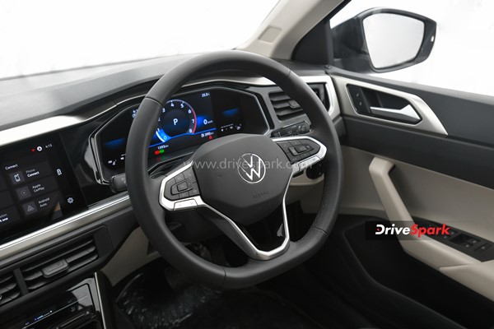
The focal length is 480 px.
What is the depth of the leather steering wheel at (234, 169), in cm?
74.5
